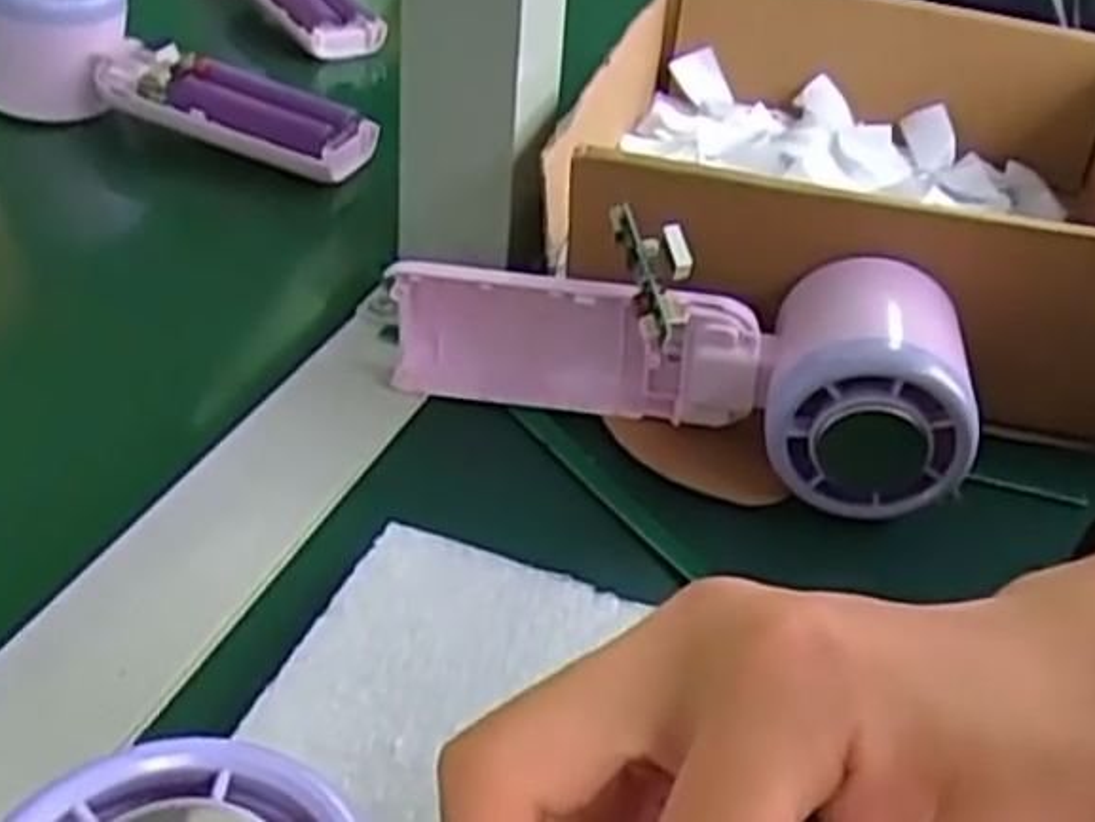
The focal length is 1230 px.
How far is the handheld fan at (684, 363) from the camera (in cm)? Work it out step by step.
Endpoints: (390, 291), (978, 408)
Physical size ≈ 17.1 cm
Size in pixels = √((978 − 390)² + (408 − 291)²) = 600 px
Distance from the camera = focal length × physical size / size in pixels = 1230 × 17.1 / 600 = 35.1 cm
